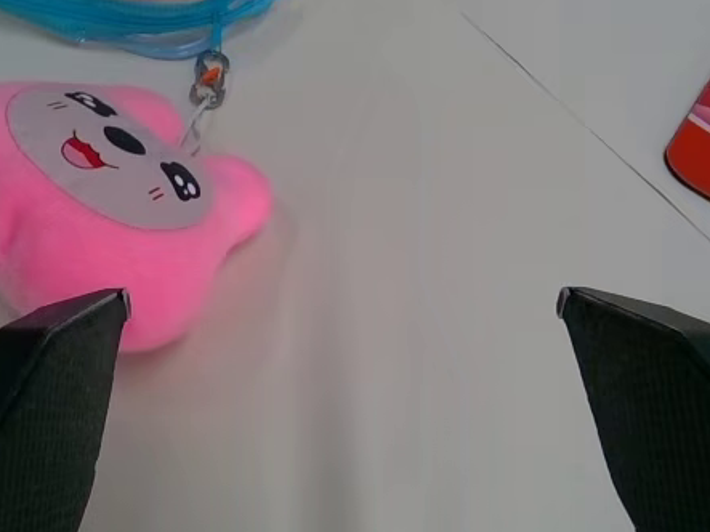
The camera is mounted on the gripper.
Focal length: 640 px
pixel (221, 98) camera distance (mm)	254
pixel (148, 124) z-depth (mm)	205
pixel (377, 189)-pixel (13, 127) closer to camera	pixel (13, 127)
which nearer pixel (619, 382) or pixel (114, 245)	pixel (619, 382)
direct distance pixel (148, 124)–pixel (196, 23) (mm)	76
pixel (196, 23) range from camera (mm)	258
